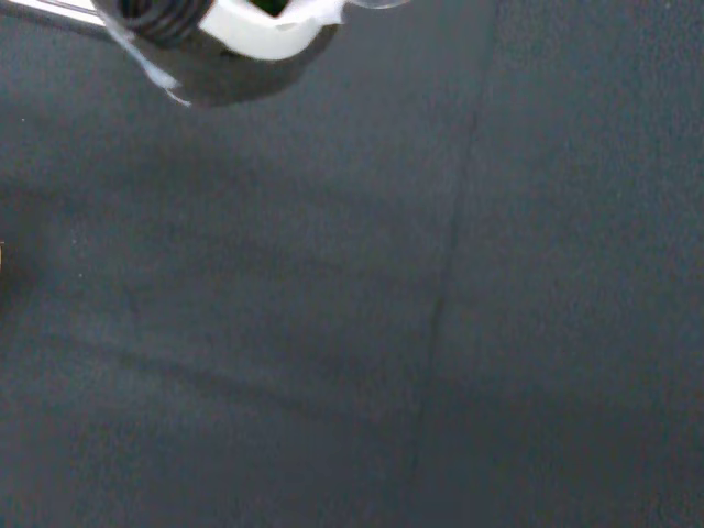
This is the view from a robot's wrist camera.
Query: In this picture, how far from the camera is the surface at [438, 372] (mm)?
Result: Approx. 280 millimeters.
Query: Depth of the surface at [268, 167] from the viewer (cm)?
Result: Approx. 31.3 centimeters.
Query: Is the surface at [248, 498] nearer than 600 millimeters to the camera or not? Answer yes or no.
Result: Yes.
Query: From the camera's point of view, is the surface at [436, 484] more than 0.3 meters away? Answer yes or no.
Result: No.
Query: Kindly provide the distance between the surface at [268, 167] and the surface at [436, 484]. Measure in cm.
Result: Approx. 15.7 centimeters.
